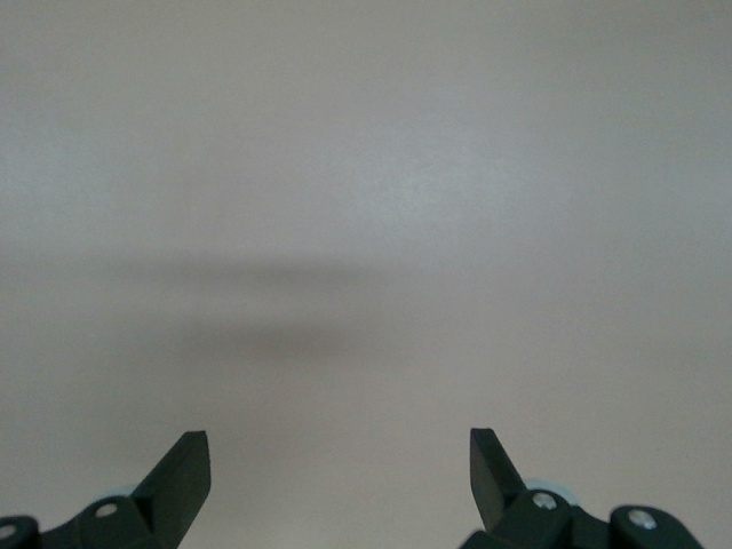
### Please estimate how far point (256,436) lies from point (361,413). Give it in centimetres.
13.8

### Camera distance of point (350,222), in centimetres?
53.2

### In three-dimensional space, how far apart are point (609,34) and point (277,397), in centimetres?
58.6

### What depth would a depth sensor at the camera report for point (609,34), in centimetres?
50.4

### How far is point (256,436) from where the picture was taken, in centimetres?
56.6

